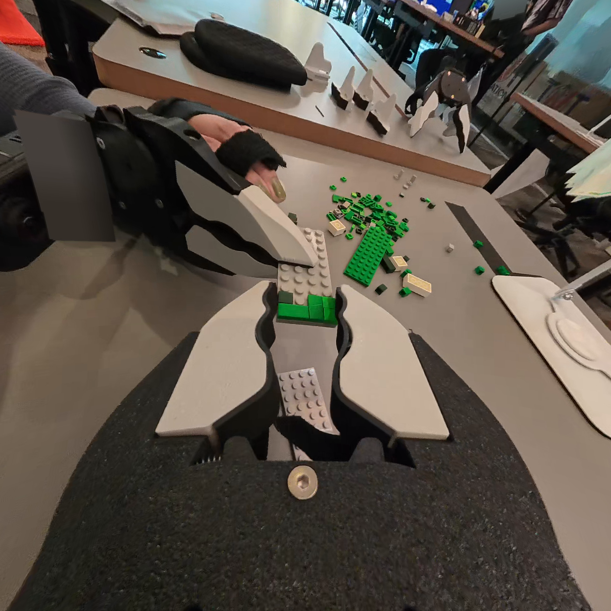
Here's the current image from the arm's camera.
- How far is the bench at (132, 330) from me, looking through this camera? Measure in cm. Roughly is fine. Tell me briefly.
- The distance between the lens and the bench at (132, 330) is 19cm.
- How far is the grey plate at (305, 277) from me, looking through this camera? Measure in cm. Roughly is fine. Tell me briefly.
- The distance between the lens and the grey plate at (305, 277) is 15cm.
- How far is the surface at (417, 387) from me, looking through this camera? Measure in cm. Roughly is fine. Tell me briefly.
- The distance between the lens and the surface at (417, 387) is 7cm.
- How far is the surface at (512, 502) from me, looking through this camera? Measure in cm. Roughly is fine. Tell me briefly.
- The distance between the lens and the surface at (512, 502) is 5cm.
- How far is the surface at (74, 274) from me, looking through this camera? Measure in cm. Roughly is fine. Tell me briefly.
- The distance between the lens and the surface at (74, 274) is 20cm.
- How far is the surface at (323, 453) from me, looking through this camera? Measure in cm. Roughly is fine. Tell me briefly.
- The distance between the lens and the surface at (323, 453) is 18cm.
